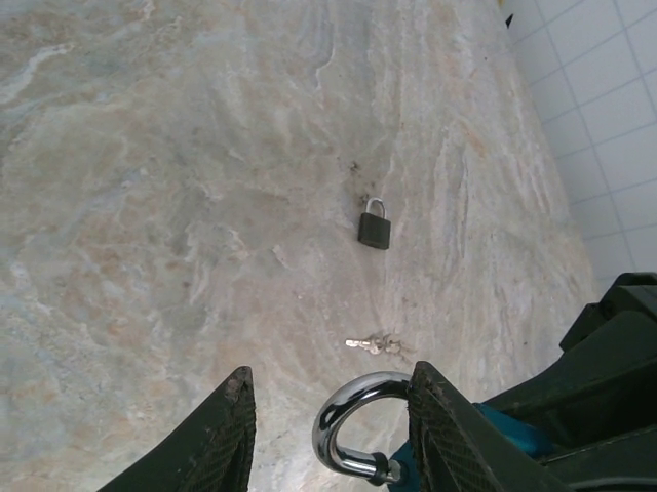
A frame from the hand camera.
closer to viewer the spot at pixel 236,336 vs the spot at pixel 496,312 = spot at pixel 236,336
depth diff the spot at pixel 568,257 - the spot at pixel 132,303 (mm) = 295
distance camera to the spot at pixel 433,391 (mm) = 77
3D dist the spot at pixel 433,391 to the spot at pixel 399,95 (mm) = 434
depth order the spot at pixel 79,388 vs the spot at pixel 399,95 - farther = spot at pixel 399,95
